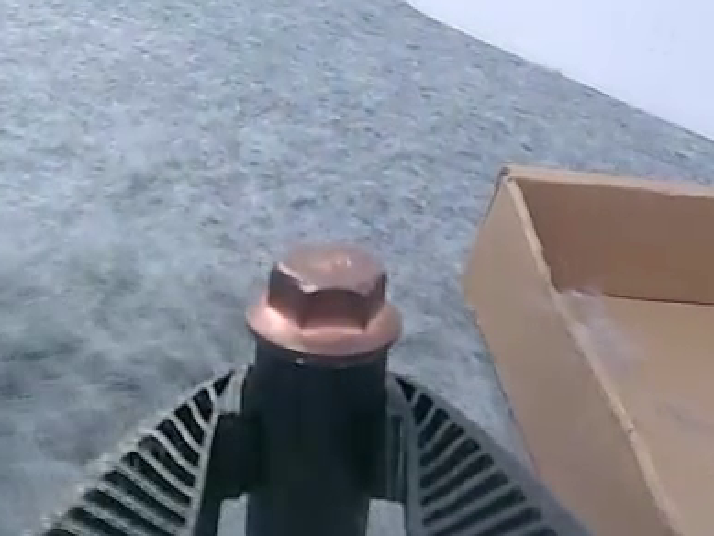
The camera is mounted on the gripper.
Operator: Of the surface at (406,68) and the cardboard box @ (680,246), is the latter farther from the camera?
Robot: no
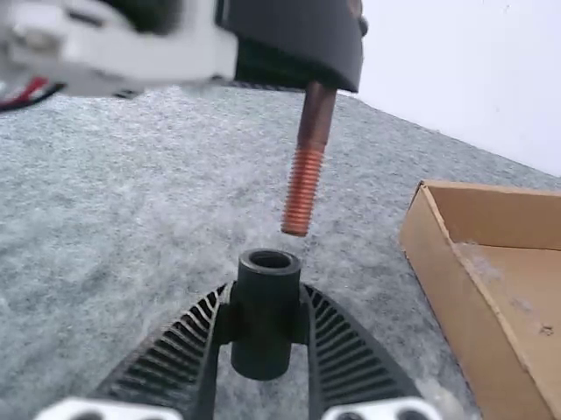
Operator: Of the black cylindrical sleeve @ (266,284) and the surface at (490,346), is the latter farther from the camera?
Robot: yes
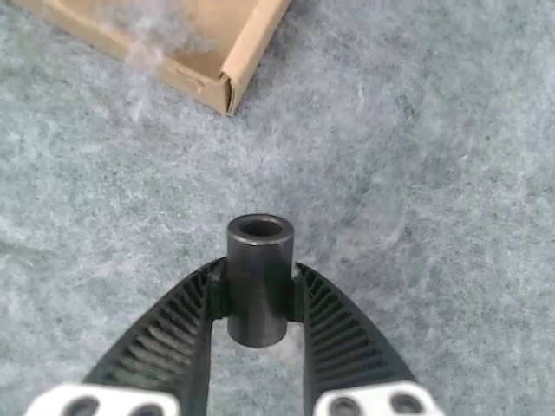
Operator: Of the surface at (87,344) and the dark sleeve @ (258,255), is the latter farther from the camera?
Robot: no
